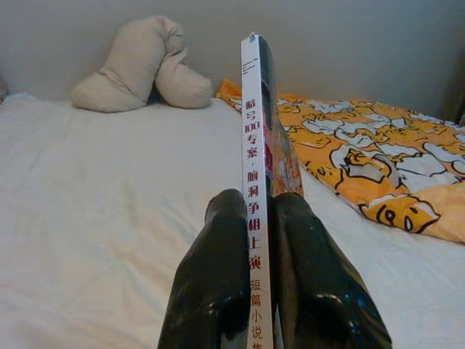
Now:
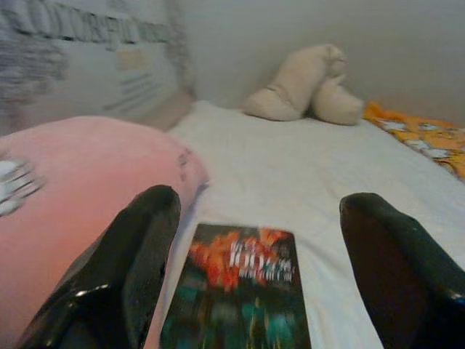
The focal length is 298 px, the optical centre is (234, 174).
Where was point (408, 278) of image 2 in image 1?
on the gripper
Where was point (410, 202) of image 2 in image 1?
hidden
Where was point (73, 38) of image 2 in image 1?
out of view
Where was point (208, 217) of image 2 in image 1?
out of view
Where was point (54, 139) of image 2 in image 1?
out of view
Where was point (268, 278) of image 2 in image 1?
out of view
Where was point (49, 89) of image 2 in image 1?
out of view
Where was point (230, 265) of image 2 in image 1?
out of view
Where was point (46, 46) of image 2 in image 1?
out of view
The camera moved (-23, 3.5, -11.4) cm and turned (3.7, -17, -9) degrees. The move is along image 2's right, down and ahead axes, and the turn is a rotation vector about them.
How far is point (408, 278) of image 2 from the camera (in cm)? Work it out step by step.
Same point in image 1: it moves with the camera, so can't triangulate
Estimated depth ≈ 6.4 cm
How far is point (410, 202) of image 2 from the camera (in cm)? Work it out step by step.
Same point in image 1: hidden, so can't triangulate
Estimated depth ≈ 61.1 cm
